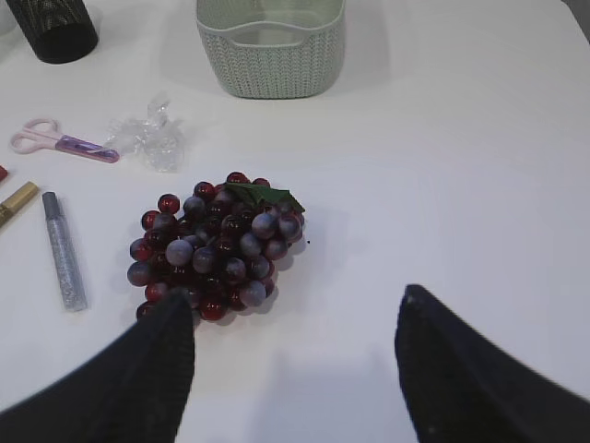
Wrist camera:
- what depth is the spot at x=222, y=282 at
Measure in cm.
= 31.7
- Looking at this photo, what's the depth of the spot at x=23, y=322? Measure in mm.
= 357
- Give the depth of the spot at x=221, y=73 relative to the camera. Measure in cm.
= 48.8
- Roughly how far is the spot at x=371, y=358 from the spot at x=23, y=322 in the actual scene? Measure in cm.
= 27.0
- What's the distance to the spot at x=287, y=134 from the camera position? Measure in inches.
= 18.8
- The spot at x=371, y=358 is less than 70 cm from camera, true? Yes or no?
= Yes
